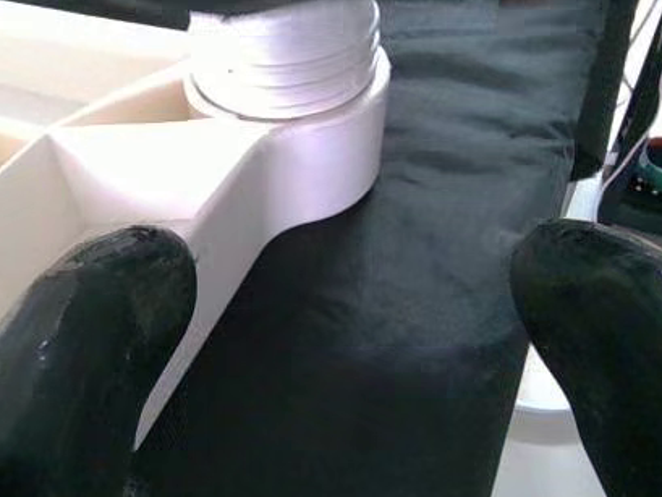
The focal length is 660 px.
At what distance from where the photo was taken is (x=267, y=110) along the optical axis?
159 mm

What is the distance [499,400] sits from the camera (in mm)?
154

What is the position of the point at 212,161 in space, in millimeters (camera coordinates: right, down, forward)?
(-28, -21, 157)

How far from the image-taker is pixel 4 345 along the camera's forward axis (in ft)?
0.211

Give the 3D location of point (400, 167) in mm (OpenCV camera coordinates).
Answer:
(22, -26, 208)

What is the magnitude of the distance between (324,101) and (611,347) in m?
0.102

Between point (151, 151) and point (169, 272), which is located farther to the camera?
point (151, 151)

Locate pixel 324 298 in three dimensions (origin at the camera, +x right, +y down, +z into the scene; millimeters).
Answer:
(-2, 13, 175)

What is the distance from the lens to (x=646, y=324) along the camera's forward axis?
72 millimetres

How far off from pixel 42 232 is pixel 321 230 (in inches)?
2.97

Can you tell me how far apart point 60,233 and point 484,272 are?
0.111 meters

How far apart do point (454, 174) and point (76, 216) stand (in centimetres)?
11.1

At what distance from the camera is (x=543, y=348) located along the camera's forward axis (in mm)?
97

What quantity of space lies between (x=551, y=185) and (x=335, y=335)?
0.274 feet

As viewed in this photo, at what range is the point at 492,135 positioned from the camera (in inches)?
8.50

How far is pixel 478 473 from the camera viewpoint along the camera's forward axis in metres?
0.142

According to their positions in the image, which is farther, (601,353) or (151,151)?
(151,151)

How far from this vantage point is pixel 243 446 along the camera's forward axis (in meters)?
0.147

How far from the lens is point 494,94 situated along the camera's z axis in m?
0.230

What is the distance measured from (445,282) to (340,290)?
2.8cm

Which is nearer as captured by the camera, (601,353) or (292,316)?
(601,353)
